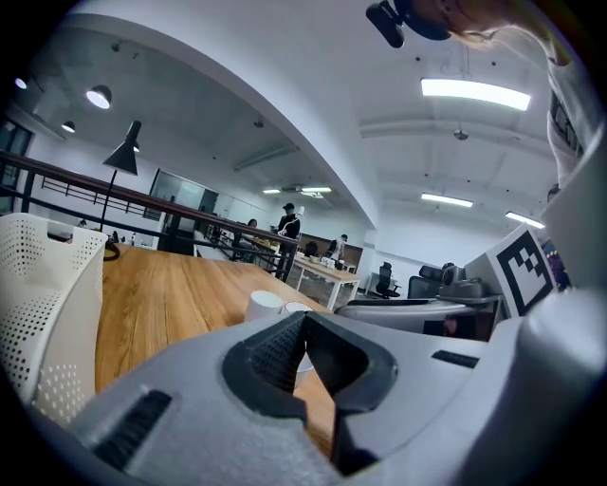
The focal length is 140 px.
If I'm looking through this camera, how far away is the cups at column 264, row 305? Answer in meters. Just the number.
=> 0.285
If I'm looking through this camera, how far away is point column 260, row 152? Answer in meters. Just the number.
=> 4.034
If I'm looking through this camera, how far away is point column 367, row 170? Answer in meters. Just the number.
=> 2.924
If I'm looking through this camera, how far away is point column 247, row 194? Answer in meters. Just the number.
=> 5.773
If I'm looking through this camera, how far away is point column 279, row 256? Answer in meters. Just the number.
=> 1.588
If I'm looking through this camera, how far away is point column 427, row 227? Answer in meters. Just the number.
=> 3.453
